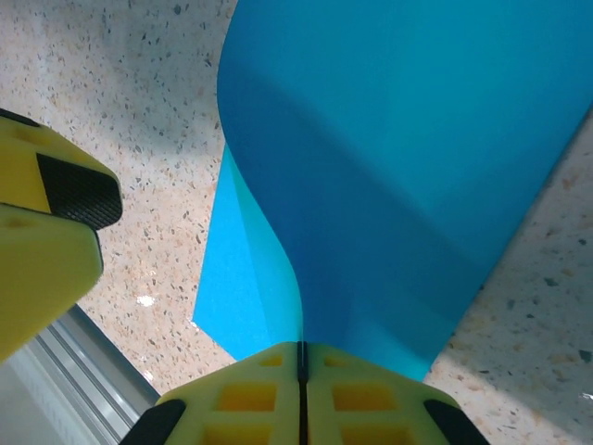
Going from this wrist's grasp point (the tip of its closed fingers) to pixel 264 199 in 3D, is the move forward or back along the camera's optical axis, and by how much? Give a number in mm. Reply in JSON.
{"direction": "forward", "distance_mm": 33}

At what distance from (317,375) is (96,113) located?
17.2 cm

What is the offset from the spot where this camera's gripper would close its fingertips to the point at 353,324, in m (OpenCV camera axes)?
(0.016, -0.004, 0.022)

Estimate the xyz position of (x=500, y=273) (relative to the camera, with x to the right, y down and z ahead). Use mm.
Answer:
(49, 12, 87)

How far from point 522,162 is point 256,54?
0.273 feet

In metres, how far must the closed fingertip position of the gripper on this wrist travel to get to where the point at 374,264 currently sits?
0.034

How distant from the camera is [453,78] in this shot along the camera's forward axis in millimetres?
84

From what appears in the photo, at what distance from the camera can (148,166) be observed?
162 mm

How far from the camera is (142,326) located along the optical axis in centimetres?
19.7

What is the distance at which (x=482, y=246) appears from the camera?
8.8 centimetres

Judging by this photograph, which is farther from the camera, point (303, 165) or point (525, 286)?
point (303, 165)

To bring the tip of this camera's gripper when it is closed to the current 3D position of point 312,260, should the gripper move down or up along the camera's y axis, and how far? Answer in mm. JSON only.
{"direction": "up", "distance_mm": 23}

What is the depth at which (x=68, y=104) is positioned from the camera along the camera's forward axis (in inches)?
7.64

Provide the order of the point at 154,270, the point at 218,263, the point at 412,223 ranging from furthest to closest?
the point at 154,270 → the point at 218,263 → the point at 412,223

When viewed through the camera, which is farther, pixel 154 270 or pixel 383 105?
pixel 154 270

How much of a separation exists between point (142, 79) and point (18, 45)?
0.125 m

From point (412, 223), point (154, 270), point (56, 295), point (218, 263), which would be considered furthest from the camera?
point (154, 270)

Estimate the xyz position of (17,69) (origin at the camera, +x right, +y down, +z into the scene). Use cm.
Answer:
(-17.3, -9.6, 22.1)

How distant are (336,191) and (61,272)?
2.86 inches

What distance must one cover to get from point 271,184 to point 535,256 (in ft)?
0.256

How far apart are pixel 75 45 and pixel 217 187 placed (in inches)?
4.53

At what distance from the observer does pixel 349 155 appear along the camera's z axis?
0.104 meters

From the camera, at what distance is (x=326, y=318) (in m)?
0.121

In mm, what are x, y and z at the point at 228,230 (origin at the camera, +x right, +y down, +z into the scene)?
(-27, 2, 140)

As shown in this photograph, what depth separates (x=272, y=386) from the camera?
0.224 ft

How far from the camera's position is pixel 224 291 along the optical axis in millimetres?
150
